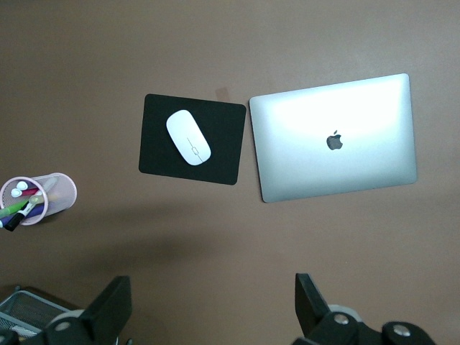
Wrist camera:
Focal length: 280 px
1. In the real world, how wide is the laptop, in centimeters?
The laptop: about 20.8 cm.
2. How far off is the marker at (x=16, y=193) from whoever took this picture, in centimeters?
It's about 47.4 cm away.
3. Looking at this picture, how long is the laptop, in centimeters?
It's 30.2 cm long.
4. Say the depth of the laptop. I need it in centimeters.
I'd estimate 53.8 cm.
